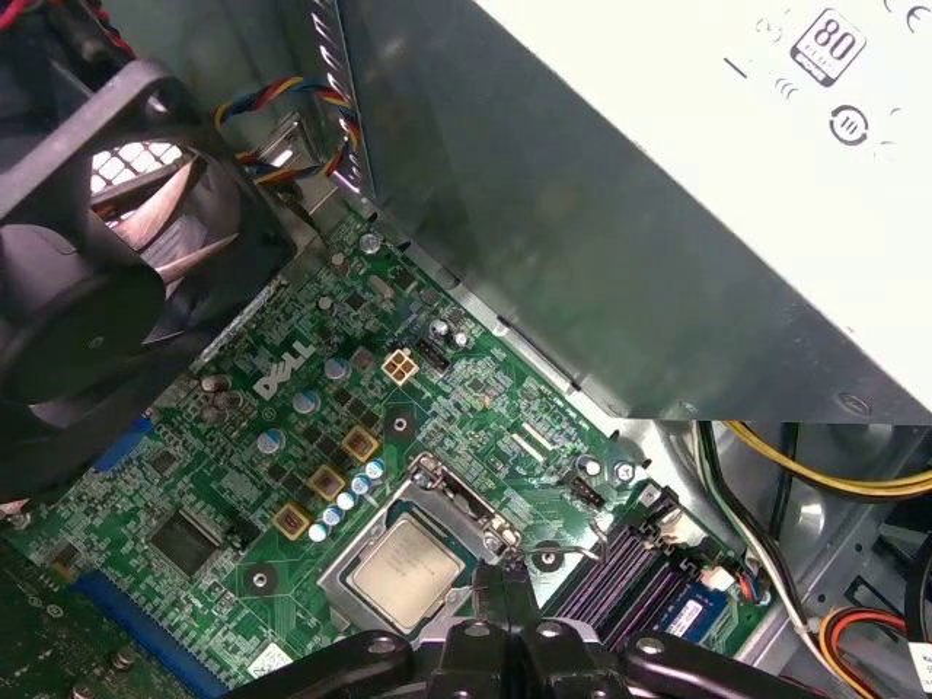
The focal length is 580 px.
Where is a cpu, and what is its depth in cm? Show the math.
Position in the image: (411, 571)
Opposite edges: (377, 607), (436, 541)
Apparent span = √((436 - 377)² + (607 - 541)²) = 89 px
True span ≈ 3.2 cm
Depth = focal length × true span / apparent span = 580 × 3.2 / 89 = 20.9 cm
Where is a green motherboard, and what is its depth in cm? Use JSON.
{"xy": [233, 482], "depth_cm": 21.1}
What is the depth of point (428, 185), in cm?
17.0
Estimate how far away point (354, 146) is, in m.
0.173
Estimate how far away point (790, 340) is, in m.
0.098
